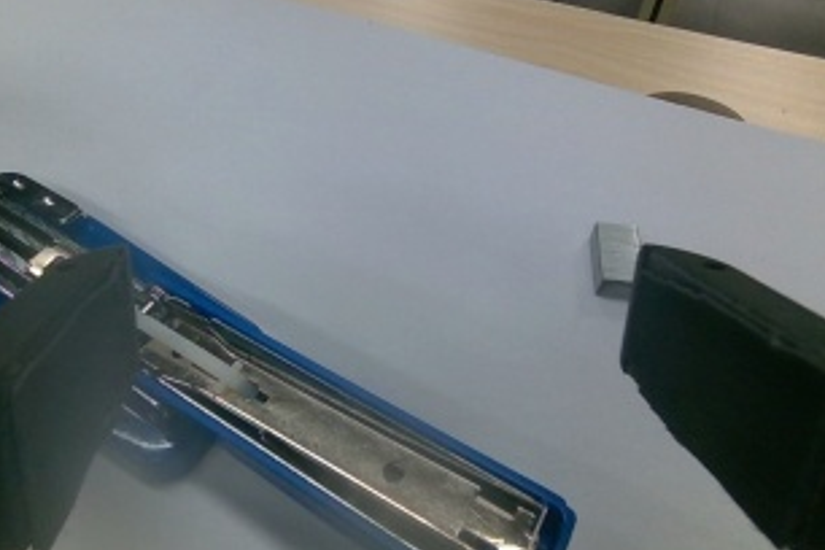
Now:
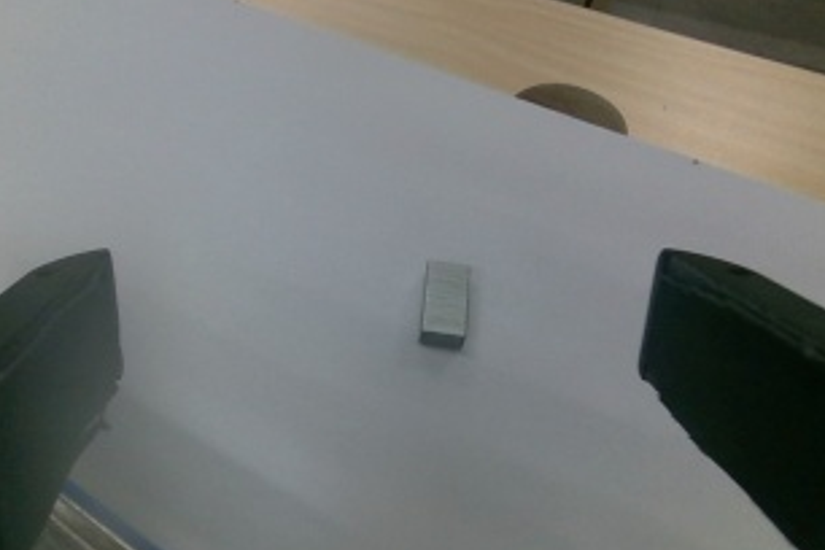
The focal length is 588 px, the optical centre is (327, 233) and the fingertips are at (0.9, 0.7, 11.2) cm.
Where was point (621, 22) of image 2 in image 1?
[719, 40]
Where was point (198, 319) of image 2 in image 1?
[387, 273]
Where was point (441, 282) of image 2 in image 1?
[610, 239]
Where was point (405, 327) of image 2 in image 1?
[580, 278]
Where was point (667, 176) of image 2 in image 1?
[811, 156]
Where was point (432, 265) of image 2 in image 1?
[600, 226]
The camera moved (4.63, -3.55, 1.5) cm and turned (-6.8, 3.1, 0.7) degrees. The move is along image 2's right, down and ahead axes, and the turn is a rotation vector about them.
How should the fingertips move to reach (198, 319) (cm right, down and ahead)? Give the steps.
Match in image 1: (387, 273)
Lens distortion: small
Corrected for the turn = (387, 273) rotated by (6.8, -3.1, -0.7) degrees = (355, 203)
Disparity in x = 355 − 198 = 157 px
Pixels from centre = 355 − 327 = 28 px
Depth = (focal length × move right − pixels from centre × move ahead) / disparity = (588 × 4.63 − 28 × 1.5) / 157 = (2722.44 − 42) / 157 = 2680.44 / 157 = 17.1 cm
Right of the camera = (x − centre x) × depth / focal length = (198 − 327) × 17.1 / 588 = -3.8 cm
Down from the camera = (y − centre y) × depth / focal length = (319 − 233) × 17.1 / 588 = 2.5 cm
Offset = (right, down, depth) − fingertips = (-3.8, 2.5, 17.1) − (0.9, 0.7, 11.2) = (-4.7, 1.8, 5.9) cm
Between the fingers? no
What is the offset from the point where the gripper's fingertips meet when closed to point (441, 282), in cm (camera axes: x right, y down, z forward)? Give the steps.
Match in image 1: (610, 239)
Lens distortion: small
Corrected for the turn = (610, 239) rotated by (6.8, -3.1, -0.7) degrees = (573, 166)
Disparity in x = 573 − 441 = 132 px
Pixels from centre = 573 − 327 = 246 px
Depth = (focal length × move right − pixels from centre × move ahead) / disparity = (588 × 4.63 − 246 × 1.5) / 132 = (2722.44 − 369) / 132 = 2353.44 / 132 = 17.8 cm
Right of the camera = (x − centre x) × depth / focal length = (441 − 327) × 17.8 / 588 = 3.5 cm
Down from the camera = (y − centre y) × depth / focal length = (282 − 233) × 17.8 / 588 = 1.5 cm
Offset = (right, down, depth) − fingertips = (3.5, 1.5, 17.8) − (0.9, 0.7, 11.2) = (2.6, 0.8, 6.6) cm
Between the fingers? no
